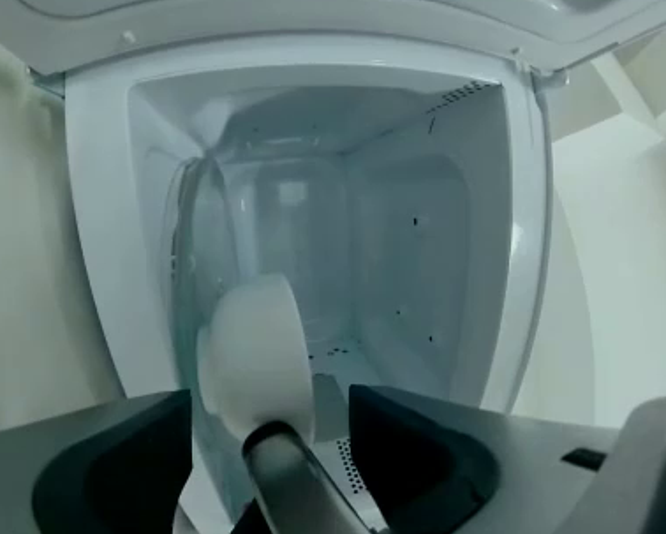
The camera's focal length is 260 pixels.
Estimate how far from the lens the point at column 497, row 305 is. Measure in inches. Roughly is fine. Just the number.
6

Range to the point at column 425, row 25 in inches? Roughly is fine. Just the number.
3

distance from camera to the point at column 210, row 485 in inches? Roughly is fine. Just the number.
5

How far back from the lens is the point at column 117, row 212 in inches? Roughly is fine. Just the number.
3

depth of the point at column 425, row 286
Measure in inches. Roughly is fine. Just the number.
9

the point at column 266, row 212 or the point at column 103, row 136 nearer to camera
point at column 103, row 136

